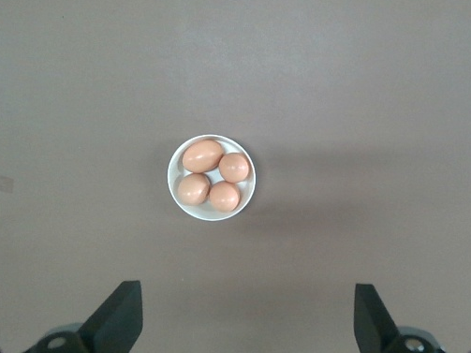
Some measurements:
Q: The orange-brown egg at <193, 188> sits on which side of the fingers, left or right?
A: left
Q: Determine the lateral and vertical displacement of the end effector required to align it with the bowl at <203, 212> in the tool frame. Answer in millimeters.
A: 86mm left; 52mm down
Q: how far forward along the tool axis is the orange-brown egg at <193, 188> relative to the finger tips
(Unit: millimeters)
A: 326mm
